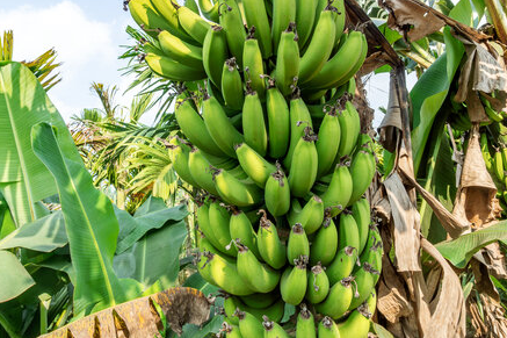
straight-line distance the green banana leaf near (84, 225) to the spot at pixel (393, 113) = 1.1 metres
camera range to the green banana leaf near (84, 225) = 1.6 metres
the dry brown leaf near (475, 187)–the spot at pixel (312, 222) distance = 0.8 metres
less depth (the dry brown leaf near (475, 187) vs the spot at pixel (13, 195)) = The dry brown leaf near (475, 187)
